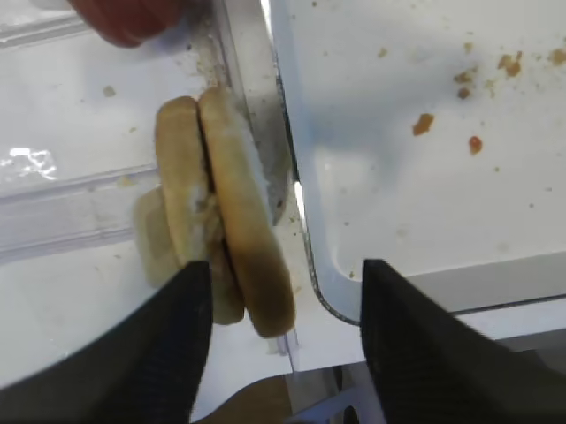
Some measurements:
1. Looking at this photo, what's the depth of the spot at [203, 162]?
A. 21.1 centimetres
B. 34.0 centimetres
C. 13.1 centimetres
C
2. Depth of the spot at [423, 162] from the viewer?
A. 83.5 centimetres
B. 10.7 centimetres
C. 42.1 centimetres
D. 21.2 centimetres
D
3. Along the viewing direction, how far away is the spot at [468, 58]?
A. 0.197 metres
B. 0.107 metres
A
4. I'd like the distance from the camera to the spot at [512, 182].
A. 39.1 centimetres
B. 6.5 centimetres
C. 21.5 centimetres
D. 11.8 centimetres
C
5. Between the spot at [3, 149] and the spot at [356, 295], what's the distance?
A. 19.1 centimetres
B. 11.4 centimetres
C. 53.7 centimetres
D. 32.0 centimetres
A
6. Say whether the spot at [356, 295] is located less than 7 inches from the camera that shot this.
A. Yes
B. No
B
